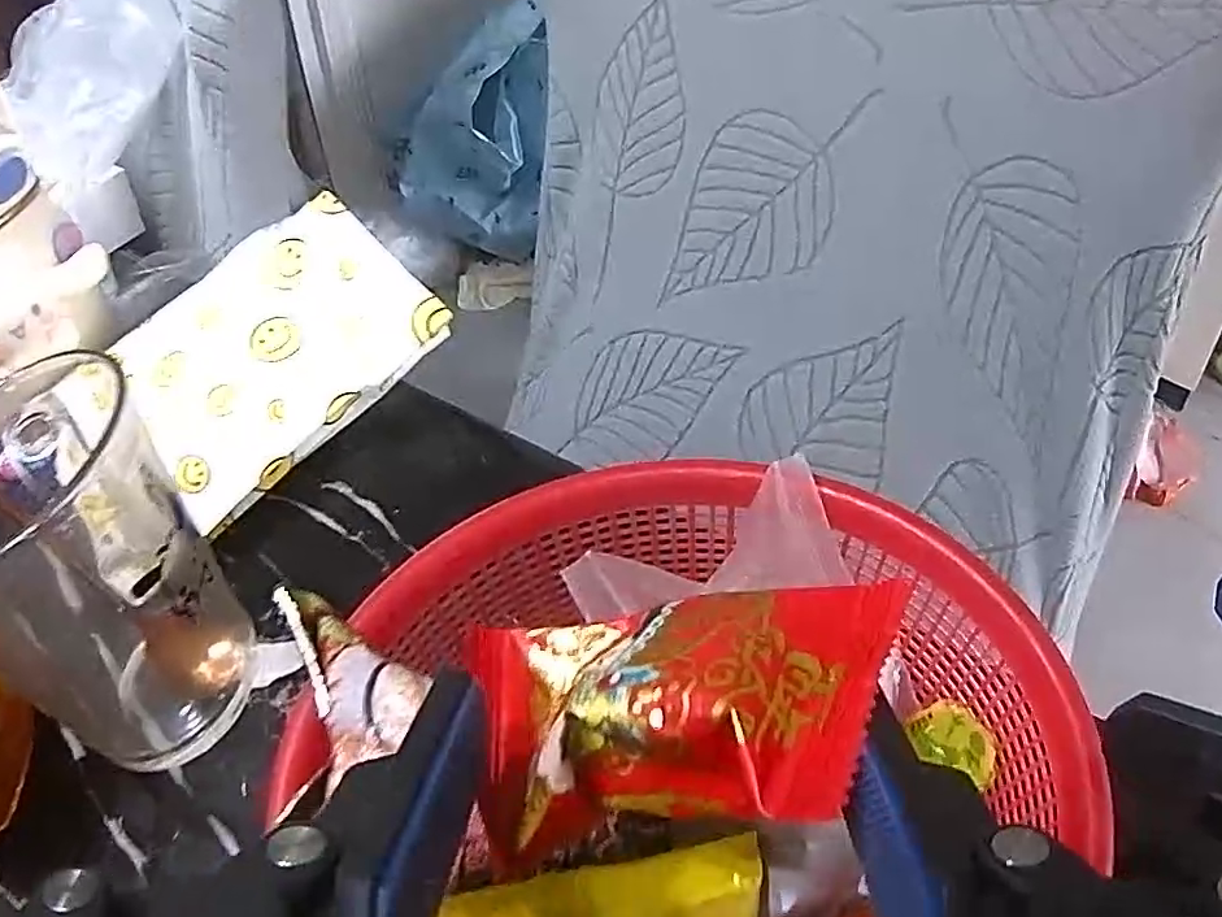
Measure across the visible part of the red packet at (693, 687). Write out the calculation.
Physical size ≈ 3.1 cm
Edge pixels: (680, 601), (714, 817)
Size in the image = √((714 − 680)² + (817 − 601)²) = 219 px
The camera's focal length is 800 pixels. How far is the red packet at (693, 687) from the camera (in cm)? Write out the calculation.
Depth = focal length × physical size ÷ size in the image = 800 × 3.1 ÷ 219 = 11.3 cm
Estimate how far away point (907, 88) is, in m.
0.375
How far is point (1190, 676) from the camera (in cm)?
96.8
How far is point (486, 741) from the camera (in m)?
0.111
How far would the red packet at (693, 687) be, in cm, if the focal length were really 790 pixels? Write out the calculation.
Depth = focal length × physical size ÷ size in the image = 790 × 3.1 ÷ 219 = 11.2 cm
